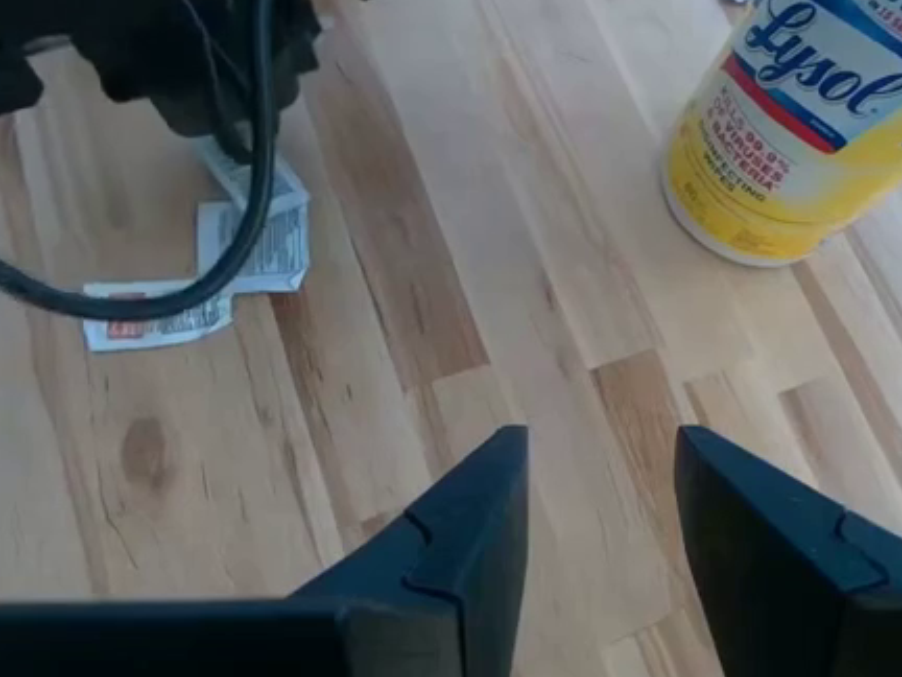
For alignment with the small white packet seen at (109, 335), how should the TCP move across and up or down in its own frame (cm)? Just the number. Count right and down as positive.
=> [-20.3, 4.8]
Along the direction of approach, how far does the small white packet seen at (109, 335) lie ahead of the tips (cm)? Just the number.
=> 17.9
